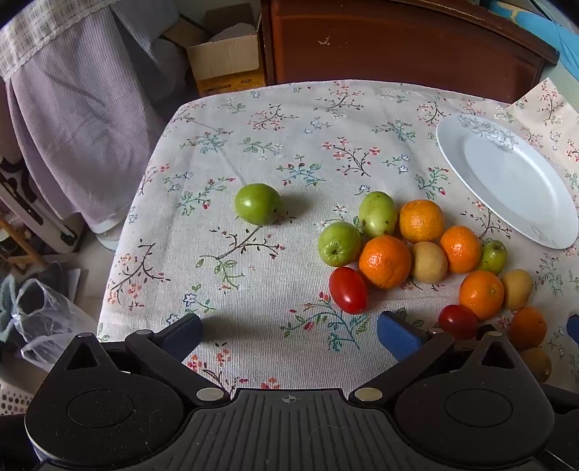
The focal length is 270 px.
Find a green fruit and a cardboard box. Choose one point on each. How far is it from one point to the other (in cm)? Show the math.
Green fruit: pixel (340, 241), depth: about 15.1 cm
Cardboard box: pixel (230, 64), depth: about 37.5 cm
Offset in the image plane: about 33.8 cm
Depth offset = 37.5 - 15.1 = 22.4 cm
Distance = sqrt(offset in the image plane^2 + depth offset^2) = sqrt(33.8^2 + 22.4^2) = 40.5 cm
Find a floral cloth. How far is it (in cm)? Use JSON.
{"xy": [326, 144], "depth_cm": 24.5}
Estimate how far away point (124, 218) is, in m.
0.504
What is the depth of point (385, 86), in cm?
29.4
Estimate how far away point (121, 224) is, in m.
0.515
